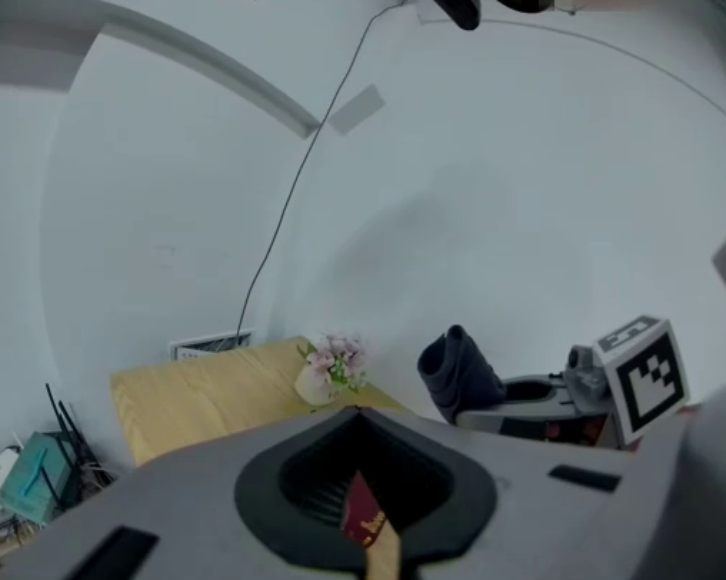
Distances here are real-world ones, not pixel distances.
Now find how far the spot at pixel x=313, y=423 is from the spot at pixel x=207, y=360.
~53.4 cm
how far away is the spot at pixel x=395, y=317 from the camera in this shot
63.5 cm, roughly.
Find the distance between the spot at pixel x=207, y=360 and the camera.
That's 45.3 cm.
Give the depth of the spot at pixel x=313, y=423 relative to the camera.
About 8.4 cm.
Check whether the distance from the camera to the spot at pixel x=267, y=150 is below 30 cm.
nope
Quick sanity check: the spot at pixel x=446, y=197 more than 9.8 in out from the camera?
yep
